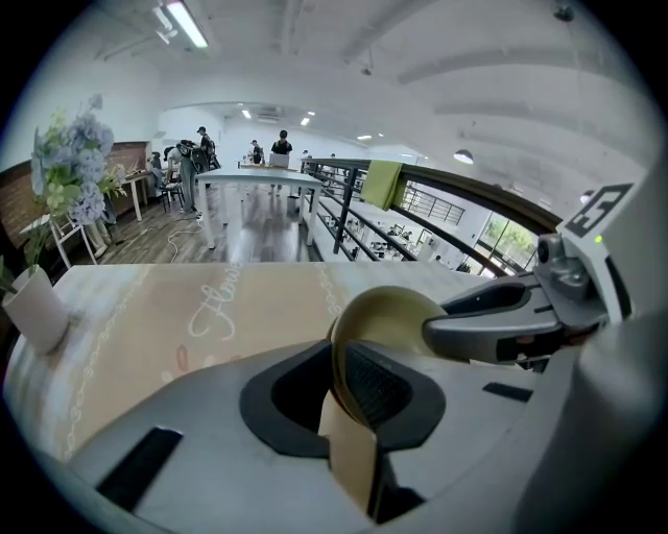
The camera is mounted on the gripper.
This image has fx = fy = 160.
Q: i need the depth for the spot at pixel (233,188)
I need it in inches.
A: 136.9
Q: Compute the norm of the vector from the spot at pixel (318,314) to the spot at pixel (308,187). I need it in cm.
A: 145.2
